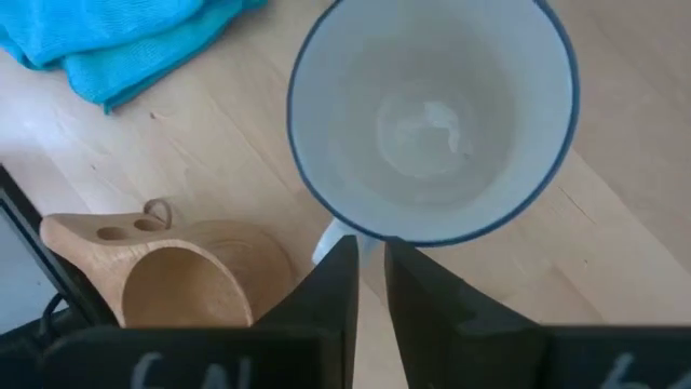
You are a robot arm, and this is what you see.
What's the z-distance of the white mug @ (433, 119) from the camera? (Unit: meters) About 0.204 m.
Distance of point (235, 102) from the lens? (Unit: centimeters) About 23.6 cm.
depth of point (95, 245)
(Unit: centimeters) About 20.0 cm.
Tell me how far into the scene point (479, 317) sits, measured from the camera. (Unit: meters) About 0.060 m.
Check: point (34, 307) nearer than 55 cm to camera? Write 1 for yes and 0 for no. 1
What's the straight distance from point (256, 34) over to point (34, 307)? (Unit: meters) About 0.296 m.
